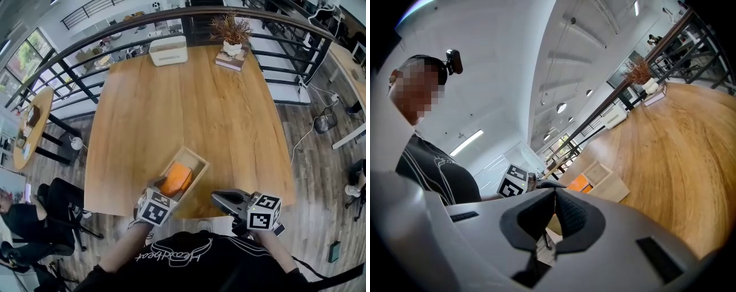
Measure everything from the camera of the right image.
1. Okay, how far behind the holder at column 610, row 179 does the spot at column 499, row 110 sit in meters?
Roughly 2.74 m farther from the camera.
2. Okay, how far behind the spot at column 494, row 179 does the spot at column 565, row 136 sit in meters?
Roughly 3.65 m farther from the camera.
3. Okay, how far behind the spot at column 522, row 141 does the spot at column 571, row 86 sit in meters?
Roughly 0.74 m farther from the camera.
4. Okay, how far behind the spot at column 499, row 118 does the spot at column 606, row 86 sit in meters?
Roughly 1.70 m farther from the camera.
